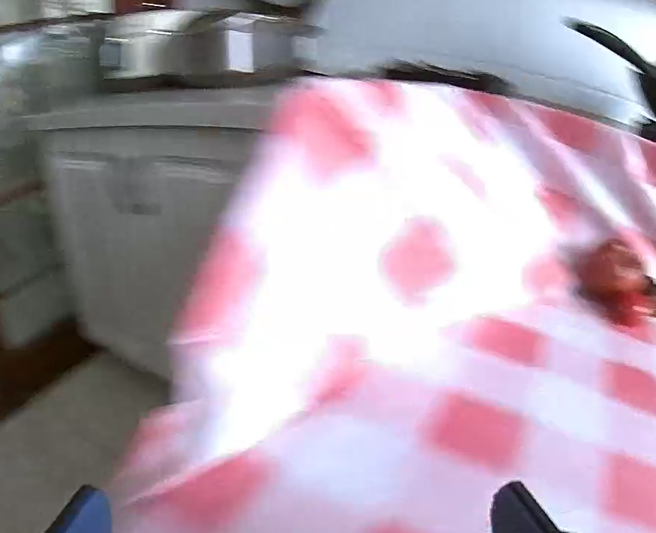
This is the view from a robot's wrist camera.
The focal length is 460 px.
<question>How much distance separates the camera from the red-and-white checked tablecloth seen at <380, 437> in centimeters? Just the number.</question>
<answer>24.2</answer>
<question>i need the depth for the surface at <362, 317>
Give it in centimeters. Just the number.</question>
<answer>29.2</answer>
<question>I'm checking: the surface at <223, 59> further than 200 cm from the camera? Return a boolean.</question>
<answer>False</answer>
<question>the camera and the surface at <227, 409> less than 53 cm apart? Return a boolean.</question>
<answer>True</answer>
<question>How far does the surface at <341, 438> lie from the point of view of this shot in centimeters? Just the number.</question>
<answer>24.0</answer>
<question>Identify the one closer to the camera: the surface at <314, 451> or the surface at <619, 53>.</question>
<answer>surface at <314, 451></answer>
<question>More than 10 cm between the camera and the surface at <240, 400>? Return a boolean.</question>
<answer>True</answer>
